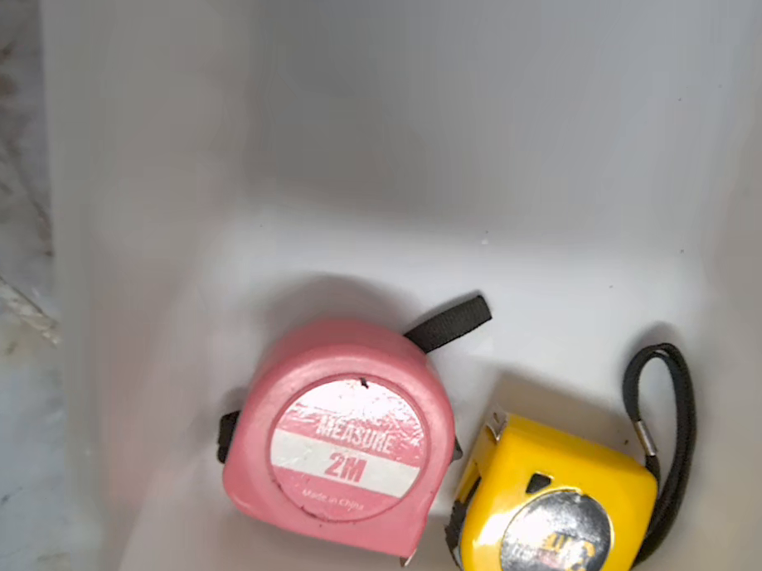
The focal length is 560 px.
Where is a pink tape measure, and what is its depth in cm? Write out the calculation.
Location: (337, 445)
Edges: (254, 376), (455, 433)
Size in pixels = √((455 − 254)² + (433 − 376)²) = 209 px
Physical size ≈ 5.4 cm
Depth = focal length × physical size ÷ size in pixels = 560 × 5.4 ÷ 209 = 14.5 cm
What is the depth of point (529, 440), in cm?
15.9
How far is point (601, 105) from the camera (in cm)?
15.3
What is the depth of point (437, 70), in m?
0.144
